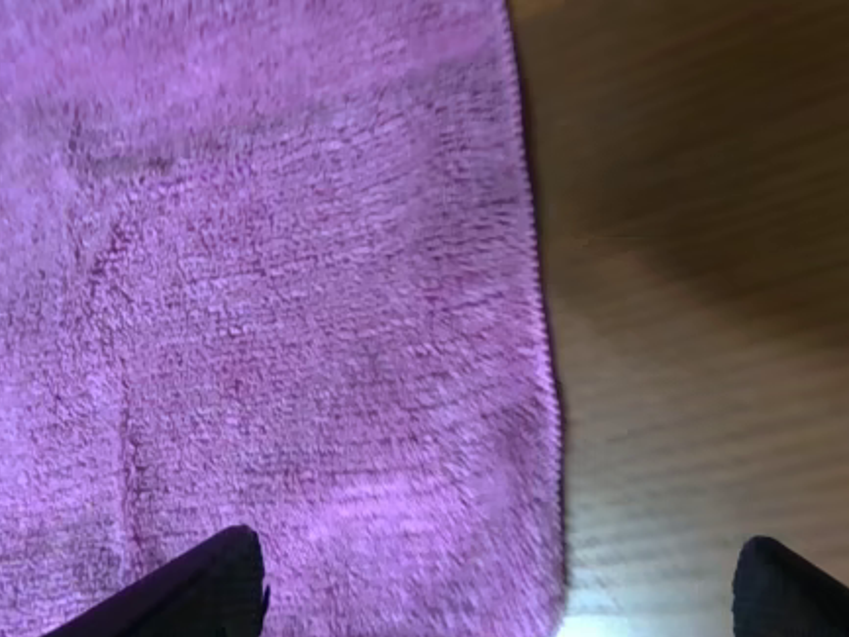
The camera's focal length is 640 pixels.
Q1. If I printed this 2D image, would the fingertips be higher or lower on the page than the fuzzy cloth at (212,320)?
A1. Lower

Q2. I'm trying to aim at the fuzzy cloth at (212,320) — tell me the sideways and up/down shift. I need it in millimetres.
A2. 82 millimetres left / 3 millimetres up

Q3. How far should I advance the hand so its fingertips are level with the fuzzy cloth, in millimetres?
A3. Around 98 millimetres

